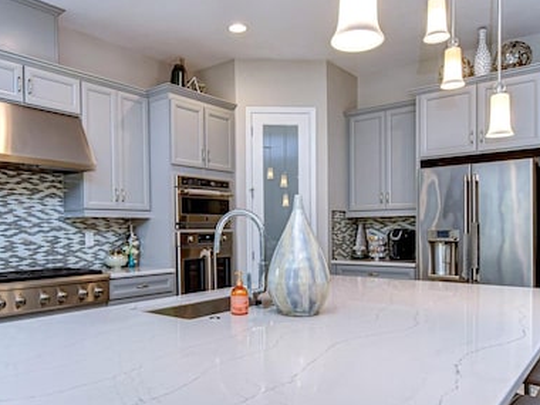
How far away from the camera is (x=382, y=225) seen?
16.2 feet

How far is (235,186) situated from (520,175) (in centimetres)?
233

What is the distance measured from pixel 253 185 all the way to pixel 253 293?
2567 mm

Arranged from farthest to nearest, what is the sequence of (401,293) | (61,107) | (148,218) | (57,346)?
(148,218) → (61,107) → (401,293) → (57,346)

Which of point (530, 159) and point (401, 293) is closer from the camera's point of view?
point (401, 293)

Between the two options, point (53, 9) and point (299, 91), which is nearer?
point (53, 9)

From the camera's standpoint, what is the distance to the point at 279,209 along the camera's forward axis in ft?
14.8

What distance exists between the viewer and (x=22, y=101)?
307 cm

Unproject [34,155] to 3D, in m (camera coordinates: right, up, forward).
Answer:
(-1.53, 0.30, 3.00)

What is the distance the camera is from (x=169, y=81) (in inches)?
177

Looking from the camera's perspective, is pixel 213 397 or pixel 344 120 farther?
pixel 344 120

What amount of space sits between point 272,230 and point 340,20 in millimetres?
3240

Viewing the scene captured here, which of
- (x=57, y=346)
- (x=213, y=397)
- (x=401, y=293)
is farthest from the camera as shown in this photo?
(x=401, y=293)

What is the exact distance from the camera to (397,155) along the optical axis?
4.58 meters

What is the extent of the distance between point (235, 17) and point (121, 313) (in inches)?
104

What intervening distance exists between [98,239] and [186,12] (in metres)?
1.92

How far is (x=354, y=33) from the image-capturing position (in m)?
1.36

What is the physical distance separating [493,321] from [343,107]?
11.5 ft

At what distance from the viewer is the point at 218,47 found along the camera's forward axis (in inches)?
165

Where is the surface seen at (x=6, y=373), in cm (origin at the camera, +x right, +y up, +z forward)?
(-60, -39, 103)

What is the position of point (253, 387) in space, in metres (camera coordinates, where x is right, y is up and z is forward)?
(-0.03, -0.38, 0.95)

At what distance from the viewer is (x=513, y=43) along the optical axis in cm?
399

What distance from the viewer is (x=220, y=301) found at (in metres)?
2.10
